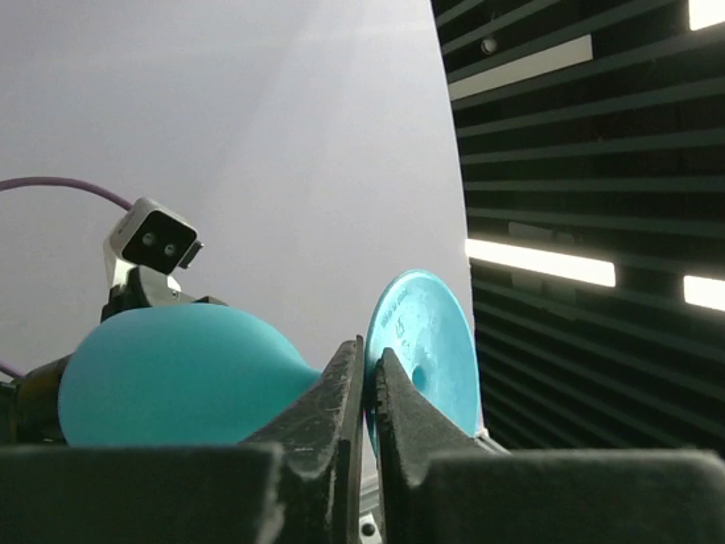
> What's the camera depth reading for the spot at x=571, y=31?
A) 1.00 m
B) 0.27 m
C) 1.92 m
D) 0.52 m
C)
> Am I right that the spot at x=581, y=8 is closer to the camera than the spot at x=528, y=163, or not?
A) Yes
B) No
A)
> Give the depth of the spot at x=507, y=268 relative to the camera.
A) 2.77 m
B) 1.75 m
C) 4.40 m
A)
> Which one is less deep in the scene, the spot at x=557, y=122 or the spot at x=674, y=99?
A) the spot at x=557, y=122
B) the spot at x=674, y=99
B)
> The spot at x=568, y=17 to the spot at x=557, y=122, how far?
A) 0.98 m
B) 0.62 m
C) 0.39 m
C)
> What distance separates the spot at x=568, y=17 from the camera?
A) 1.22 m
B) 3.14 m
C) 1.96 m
C)
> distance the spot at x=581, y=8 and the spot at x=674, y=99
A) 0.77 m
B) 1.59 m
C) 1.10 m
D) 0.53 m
D)
